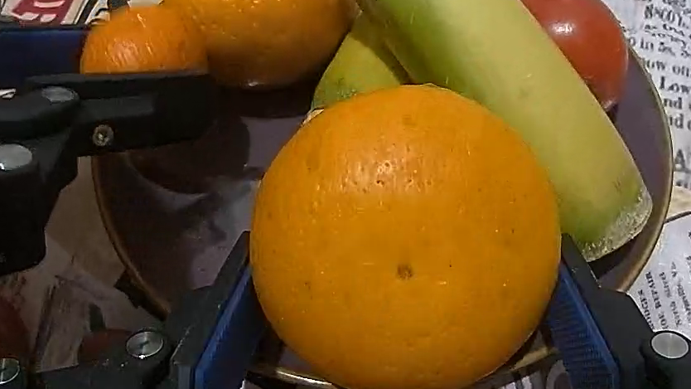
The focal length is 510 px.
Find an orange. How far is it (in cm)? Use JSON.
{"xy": [405, 222], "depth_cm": 8.6}
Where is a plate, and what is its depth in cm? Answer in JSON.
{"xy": [175, 207], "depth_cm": 14.0}
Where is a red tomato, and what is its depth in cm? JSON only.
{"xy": [580, 24], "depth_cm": 14.7}
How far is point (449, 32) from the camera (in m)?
0.118
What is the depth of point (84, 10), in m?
0.208
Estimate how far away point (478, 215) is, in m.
0.088
